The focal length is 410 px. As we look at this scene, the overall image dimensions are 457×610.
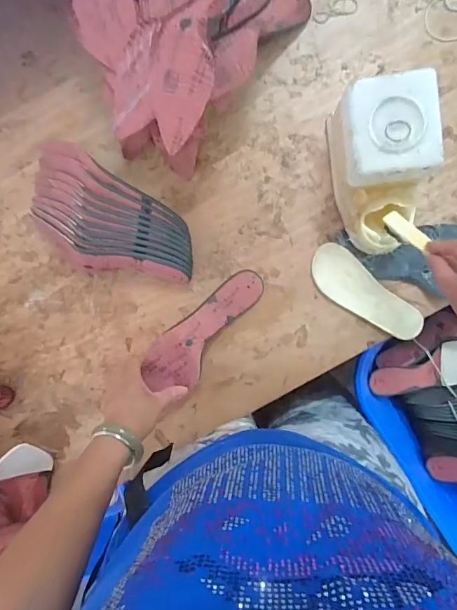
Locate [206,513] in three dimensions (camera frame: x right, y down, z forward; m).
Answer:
(-0.014, 0.137, 0.268)

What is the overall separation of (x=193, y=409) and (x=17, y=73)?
0.583 meters

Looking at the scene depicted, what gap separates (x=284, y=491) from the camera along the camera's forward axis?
0.298m

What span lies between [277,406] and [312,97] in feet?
1.746

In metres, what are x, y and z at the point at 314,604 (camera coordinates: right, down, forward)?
(0.041, 0.144, 0.197)

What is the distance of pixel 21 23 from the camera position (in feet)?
2.011

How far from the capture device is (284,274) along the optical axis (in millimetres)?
620

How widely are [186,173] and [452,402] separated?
26.01 inches

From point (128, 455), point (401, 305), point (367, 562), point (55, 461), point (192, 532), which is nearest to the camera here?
point (367, 562)

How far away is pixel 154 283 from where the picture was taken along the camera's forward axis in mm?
629

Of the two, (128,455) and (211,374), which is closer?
(128,455)

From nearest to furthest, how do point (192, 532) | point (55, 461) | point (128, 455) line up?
point (192, 532)
point (128, 455)
point (55, 461)

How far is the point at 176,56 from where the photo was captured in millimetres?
468

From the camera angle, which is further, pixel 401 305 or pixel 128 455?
pixel 401 305

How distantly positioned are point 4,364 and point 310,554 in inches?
23.27

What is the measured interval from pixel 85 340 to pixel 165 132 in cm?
33.5

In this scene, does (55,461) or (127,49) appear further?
(55,461)

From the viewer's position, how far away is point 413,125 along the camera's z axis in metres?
0.473

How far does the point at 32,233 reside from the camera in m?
0.635

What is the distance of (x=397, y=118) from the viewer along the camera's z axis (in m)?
0.477

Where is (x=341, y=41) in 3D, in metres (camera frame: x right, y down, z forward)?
(0.163, -0.380, 0.589)

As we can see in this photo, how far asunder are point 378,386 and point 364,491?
473 millimetres

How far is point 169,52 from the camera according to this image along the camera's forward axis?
47.0 centimetres
